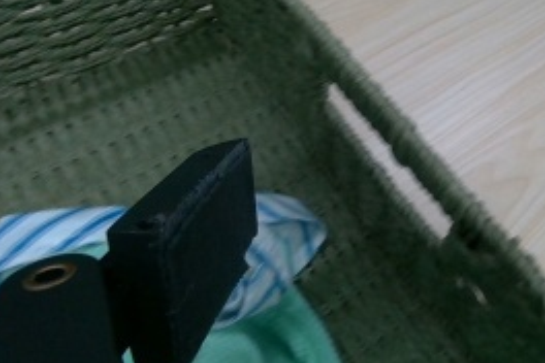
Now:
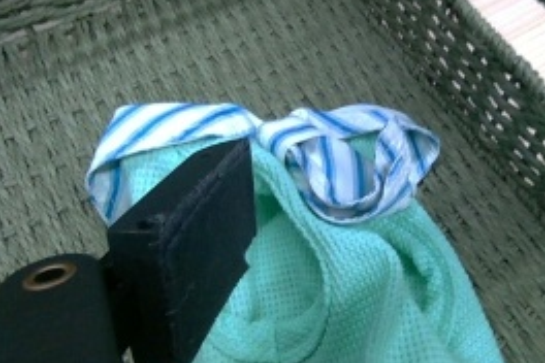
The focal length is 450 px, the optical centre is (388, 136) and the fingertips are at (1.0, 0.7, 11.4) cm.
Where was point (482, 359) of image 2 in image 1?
out of view
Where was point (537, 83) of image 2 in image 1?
[390, 188]
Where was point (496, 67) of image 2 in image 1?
[360, 167]
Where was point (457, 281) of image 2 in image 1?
out of view
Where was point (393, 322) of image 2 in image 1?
out of view
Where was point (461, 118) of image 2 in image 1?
[349, 199]
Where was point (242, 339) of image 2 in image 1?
out of view
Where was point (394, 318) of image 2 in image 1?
out of view
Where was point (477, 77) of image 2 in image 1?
[352, 170]
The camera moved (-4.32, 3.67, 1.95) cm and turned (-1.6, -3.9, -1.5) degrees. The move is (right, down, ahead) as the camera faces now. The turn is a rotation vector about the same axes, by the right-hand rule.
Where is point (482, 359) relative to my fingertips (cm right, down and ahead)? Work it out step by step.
Match in image 1: out of view, so can't triangulate
Estimated depth ≈ 16.1 cm
Right of the camera = (x − centre x) × depth / focal length = (482 − 388) × 16.1 / 450 = 3.4 cm
Down from the camera = (y − centre y) × depth / focal length = (359 − 136) × 16.1 / 450 = 8.0 cm
Offset = (right, down, depth) − fingertips = (3.4, 8.0, 16.1) − (1.0, 0.7, 11.4) = (2.4, 7.3, 4.7) cm
Between the fingers? no
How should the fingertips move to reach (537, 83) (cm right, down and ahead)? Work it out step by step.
Match in image 1: (390, 188)
Lens distortion: small
With the camera's turn undone = (390, 188) rotated by (1.6, 3.9, 1.5) degrees = (419, 176)
Shift in x = 419 − 537 = -118 px
Pixels from centre = 419 − 388 = 31 px
Depth = (focal length × move right − pixels from centre × move ahead) / shift = (450 × (-4.32) − 31 × 1.95) / (-118) = (-1944 − 60.45) / (-118) = -2004.45 / (-118) = 17.0 cm
Right of the camera = (x − centre x) × depth / focal length = (537 − 388) × 17.0 / 450 = 5.6 cm
Down from the camera = (y − centre y) × depth / focal length = (83 − 136) × 17.0 / 450 = -2.0 cm
Offset = (right, down, depth) − fingertips = (5.6, -2.0, 17.0) − (1.0, 0.7, 11.4) = (4.6, -2.7, 5.6) cm
Between the fingers? no
